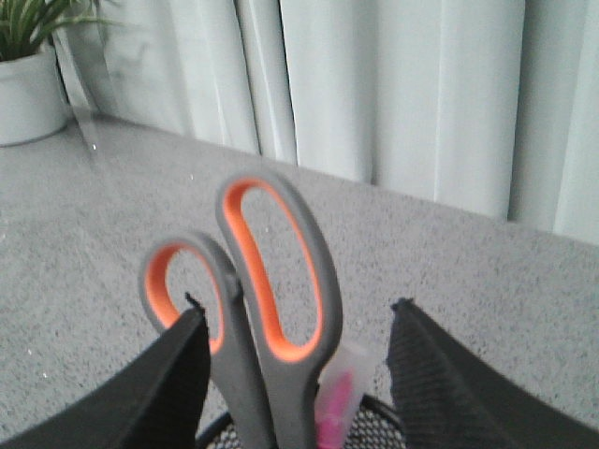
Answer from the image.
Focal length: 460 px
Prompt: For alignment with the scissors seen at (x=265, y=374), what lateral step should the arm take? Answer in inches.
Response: 0.5 in to the left

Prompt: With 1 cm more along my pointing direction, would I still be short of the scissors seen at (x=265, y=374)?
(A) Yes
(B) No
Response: (A) Yes

